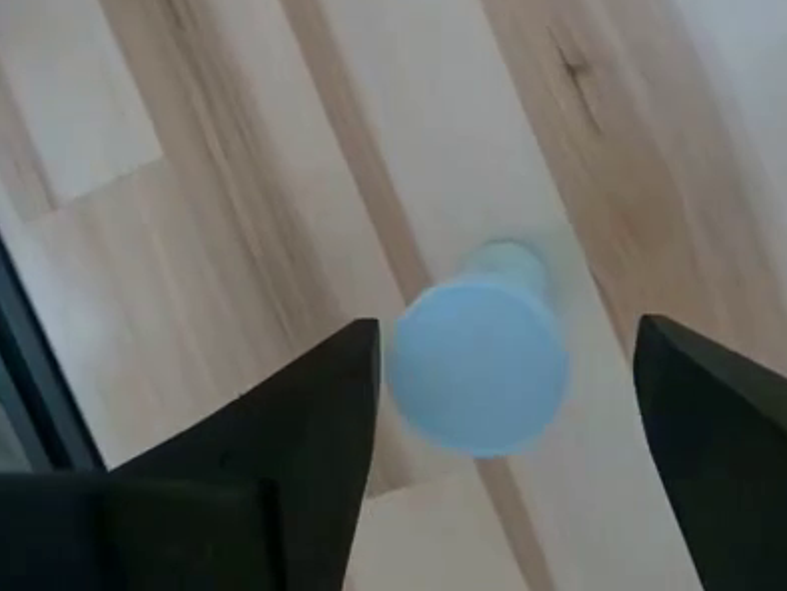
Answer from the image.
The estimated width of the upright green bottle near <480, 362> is 2.7 centimeters.
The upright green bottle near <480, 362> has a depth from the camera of 9.5 centimeters.
